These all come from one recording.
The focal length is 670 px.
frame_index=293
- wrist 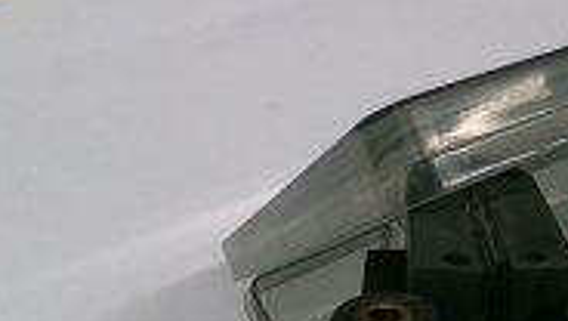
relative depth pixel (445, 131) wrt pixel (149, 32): -0.244 metres.
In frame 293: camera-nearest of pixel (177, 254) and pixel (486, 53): Pixel (177, 254).
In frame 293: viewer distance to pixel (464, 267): 0.075 metres.
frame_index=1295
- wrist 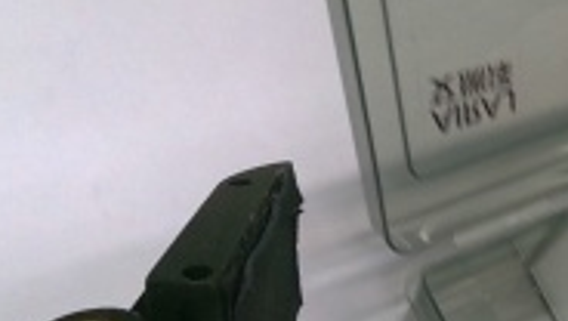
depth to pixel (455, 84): 0.170 metres.
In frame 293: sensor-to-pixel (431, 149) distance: 0.082 metres.
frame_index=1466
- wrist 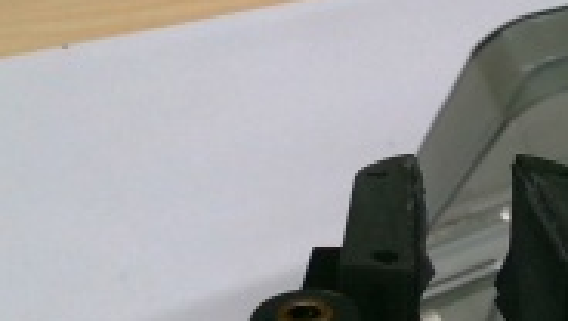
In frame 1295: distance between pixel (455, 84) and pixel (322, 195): 0.066 metres.
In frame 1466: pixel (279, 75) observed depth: 0.330 metres.
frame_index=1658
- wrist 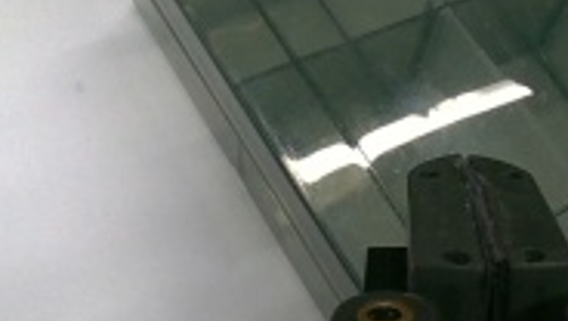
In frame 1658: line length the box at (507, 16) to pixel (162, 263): 0.101 metres.
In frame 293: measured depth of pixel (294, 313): 0.208 metres.
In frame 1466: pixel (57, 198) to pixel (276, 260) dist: 0.091 metres.
